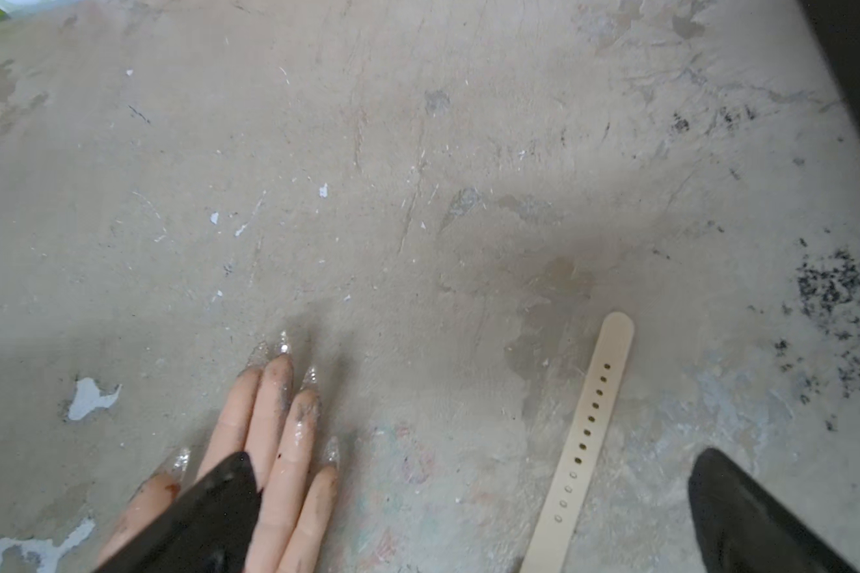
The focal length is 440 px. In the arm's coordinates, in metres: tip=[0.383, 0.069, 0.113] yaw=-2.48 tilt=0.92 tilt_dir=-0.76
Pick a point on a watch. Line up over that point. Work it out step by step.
Watch: pixel (601, 386)
Spot straight below the gripper: (517, 462)
Error right in the image ≈ 0.038 m
Error up in the image ≈ 0.030 m
Image right, in the arm's axes = (cos(yaw), sin(yaw)) = (cos(-2.48), sin(-2.48)) = (-0.789, -0.614)
Image up, in the arm's axes = (-sin(yaw), cos(yaw)) = (0.614, -0.789)
Move = error right × image right + error up × image up = 0.038 × (-0.789, -0.614) + 0.030 × (0.614, -0.789) = (-0.012, -0.047) m
Goal = tip + move = (0.383, 0.069) + (-0.012, -0.047) = (0.371, 0.022) m
Length of the move = √((-0.012)² + (-0.047)²) = 0.049 m
Lined up to begin with (within 0.02 m)? 0.049 ≥ 0.02, so no
